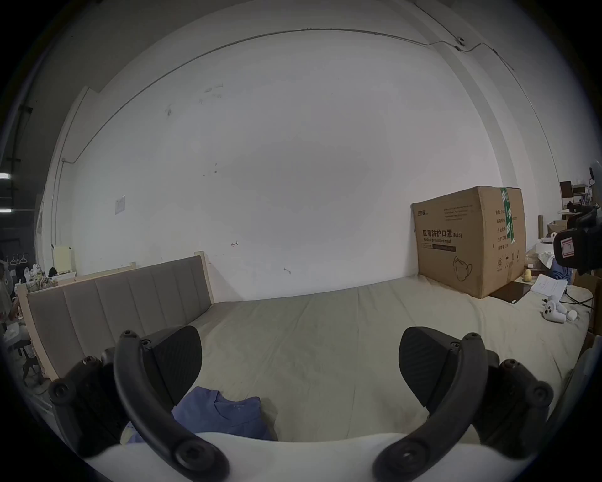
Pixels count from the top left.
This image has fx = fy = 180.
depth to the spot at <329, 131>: 1.10 m.
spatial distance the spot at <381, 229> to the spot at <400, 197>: 0.28 m.
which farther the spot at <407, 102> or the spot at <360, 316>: The spot at <407, 102>.
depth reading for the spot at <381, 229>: 1.12 m.
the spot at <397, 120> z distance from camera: 1.06 m.
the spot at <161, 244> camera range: 1.19 m.
